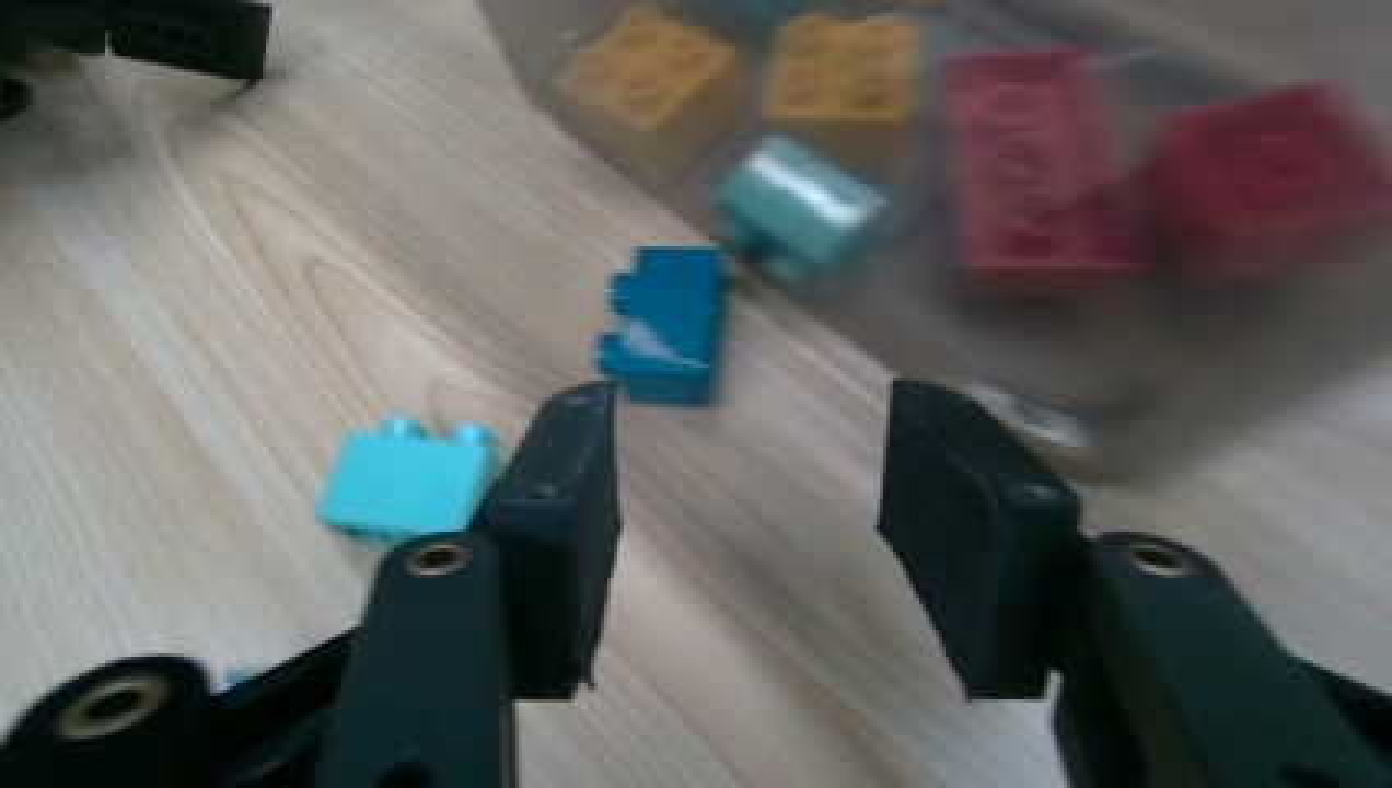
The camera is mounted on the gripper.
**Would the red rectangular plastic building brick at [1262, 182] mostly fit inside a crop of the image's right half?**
yes

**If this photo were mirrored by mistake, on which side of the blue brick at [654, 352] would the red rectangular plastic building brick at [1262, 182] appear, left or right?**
left

